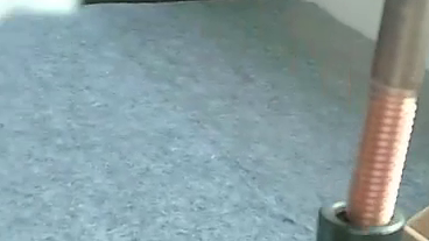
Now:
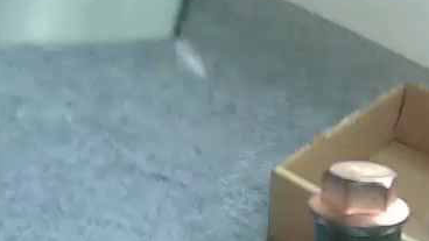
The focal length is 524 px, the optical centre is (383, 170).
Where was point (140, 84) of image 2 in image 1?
[274, 129]
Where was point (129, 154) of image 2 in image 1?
[262, 194]
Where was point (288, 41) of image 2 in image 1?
hidden
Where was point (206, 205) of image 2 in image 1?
out of view
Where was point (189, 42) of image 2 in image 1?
[317, 93]
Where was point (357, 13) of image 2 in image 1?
out of view
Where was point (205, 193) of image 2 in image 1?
hidden
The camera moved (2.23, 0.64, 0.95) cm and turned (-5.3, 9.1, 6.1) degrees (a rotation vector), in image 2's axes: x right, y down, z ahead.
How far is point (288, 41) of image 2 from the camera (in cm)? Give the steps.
Same point in image 1: hidden, so can't triangulate
Estimated depth ≈ 52.5 cm
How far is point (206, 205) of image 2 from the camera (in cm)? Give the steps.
Same point in image 1: out of view, so can't triangulate
Estimated depth ≈ 31.1 cm
